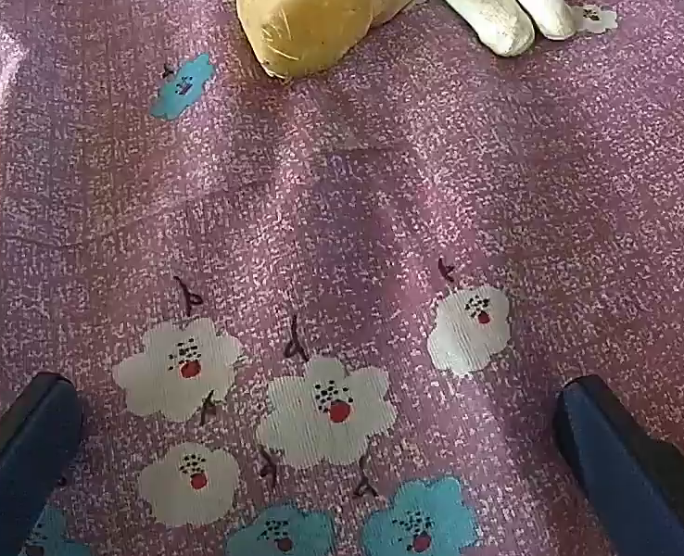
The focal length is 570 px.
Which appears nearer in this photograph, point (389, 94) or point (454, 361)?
point (454, 361)

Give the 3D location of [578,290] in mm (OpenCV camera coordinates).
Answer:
(54, 4, 122)

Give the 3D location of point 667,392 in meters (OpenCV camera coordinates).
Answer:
(0.071, 0.027, 0.109)

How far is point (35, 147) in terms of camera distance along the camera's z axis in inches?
5.29

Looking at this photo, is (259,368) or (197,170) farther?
(197,170)

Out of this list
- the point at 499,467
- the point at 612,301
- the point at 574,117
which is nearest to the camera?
the point at 499,467

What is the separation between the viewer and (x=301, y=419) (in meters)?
0.109

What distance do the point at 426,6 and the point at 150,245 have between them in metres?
0.119

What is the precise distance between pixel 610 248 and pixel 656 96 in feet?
0.197

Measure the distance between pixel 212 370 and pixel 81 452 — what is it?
1.30 inches

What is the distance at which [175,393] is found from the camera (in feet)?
0.364

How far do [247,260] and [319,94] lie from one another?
0.180ft

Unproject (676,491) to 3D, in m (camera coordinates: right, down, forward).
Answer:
(0.050, 0.033, 0.071)

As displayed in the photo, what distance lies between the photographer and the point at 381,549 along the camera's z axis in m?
0.097

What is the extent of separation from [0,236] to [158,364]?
54 millimetres

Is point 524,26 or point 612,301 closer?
point 612,301

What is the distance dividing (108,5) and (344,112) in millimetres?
100

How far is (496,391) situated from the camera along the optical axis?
0.105m

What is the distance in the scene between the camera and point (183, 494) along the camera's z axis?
10.1 cm

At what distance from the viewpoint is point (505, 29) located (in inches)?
6.21

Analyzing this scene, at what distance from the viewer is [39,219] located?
0.126 meters

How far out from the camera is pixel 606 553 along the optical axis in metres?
0.090

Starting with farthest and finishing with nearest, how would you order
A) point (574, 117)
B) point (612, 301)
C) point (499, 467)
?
point (574, 117), point (612, 301), point (499, 467)
